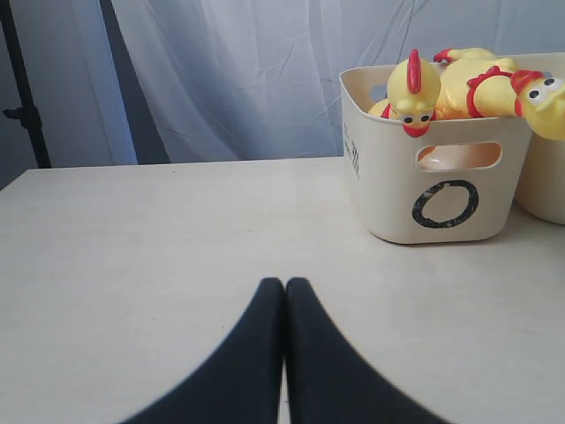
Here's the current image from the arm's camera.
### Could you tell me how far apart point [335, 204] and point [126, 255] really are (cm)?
26 cm

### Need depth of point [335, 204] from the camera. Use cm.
57 cm

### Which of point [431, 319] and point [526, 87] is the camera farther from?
point [431, 319]

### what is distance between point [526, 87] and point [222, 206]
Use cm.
39 cm

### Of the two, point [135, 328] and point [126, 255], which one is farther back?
point [126, 255]

